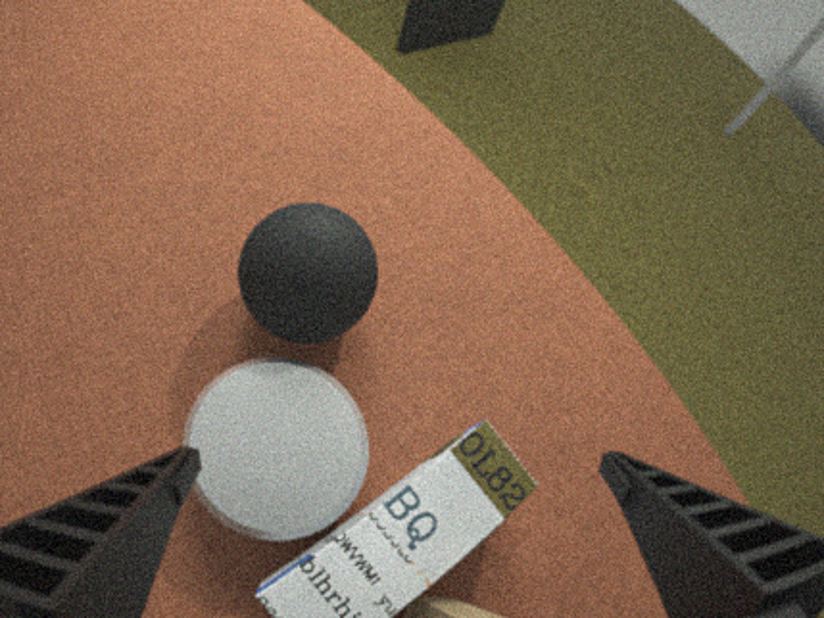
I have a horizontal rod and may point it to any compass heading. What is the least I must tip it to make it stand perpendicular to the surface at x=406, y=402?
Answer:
90 degrees.
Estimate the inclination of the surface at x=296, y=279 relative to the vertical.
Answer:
54 degrees.
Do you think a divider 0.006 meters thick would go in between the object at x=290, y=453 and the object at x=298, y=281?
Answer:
Yes.
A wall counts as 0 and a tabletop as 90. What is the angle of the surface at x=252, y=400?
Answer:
90 degrees.
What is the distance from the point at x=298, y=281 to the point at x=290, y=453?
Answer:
0.076 meters.
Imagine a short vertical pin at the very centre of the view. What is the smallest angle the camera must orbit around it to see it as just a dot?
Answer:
29 degrees.
